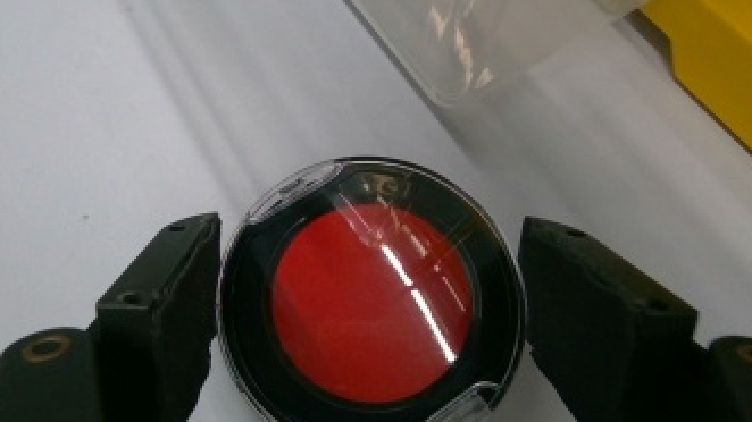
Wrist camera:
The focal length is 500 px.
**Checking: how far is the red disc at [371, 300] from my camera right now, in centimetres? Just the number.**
8.2

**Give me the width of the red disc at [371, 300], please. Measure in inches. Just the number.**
1.3

